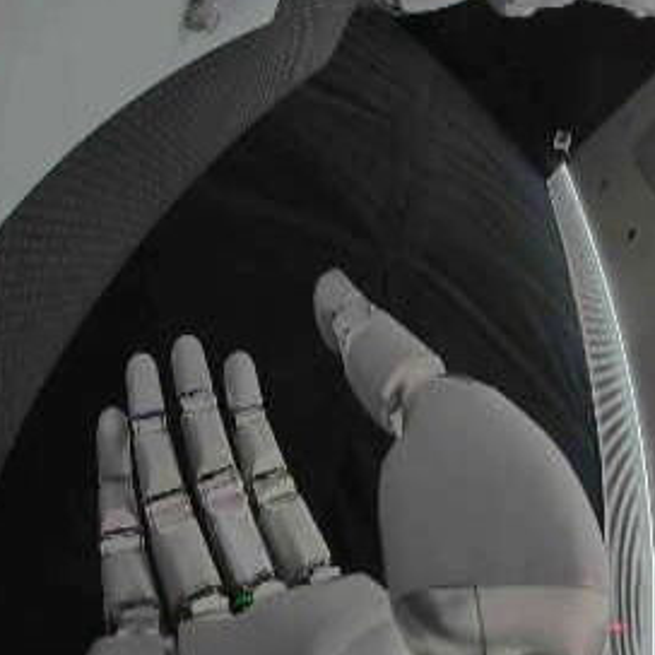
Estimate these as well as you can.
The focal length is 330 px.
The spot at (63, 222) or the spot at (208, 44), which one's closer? the spot at (63, 222)
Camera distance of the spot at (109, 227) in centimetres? 23.3cm
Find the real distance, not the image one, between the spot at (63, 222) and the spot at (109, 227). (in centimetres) 6.5cm
